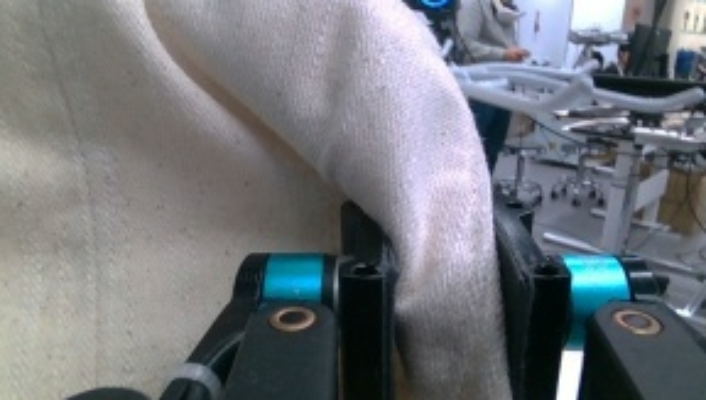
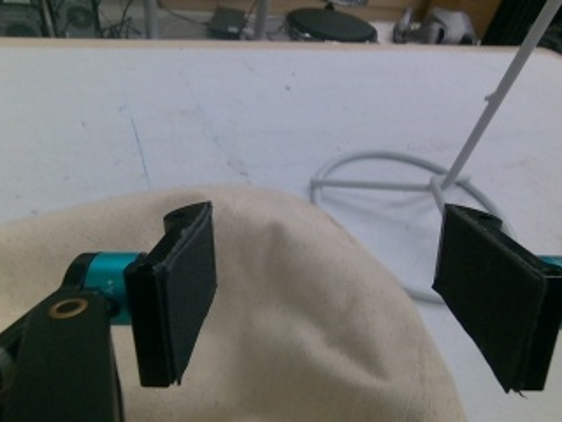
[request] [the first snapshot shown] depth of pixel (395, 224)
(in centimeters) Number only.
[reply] 9
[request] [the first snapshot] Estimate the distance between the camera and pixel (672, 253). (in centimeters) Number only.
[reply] 282
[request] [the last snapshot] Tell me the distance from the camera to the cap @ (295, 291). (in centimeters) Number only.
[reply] 14
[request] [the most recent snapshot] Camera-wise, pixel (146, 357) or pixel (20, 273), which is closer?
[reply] pixel (146, 357)
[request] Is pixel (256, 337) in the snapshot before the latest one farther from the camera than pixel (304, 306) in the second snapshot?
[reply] nope
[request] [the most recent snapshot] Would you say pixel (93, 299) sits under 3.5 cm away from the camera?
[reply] nope
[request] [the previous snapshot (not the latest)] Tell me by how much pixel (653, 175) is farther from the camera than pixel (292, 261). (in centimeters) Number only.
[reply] 288
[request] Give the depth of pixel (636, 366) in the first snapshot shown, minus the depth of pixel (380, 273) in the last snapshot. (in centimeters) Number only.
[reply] -9
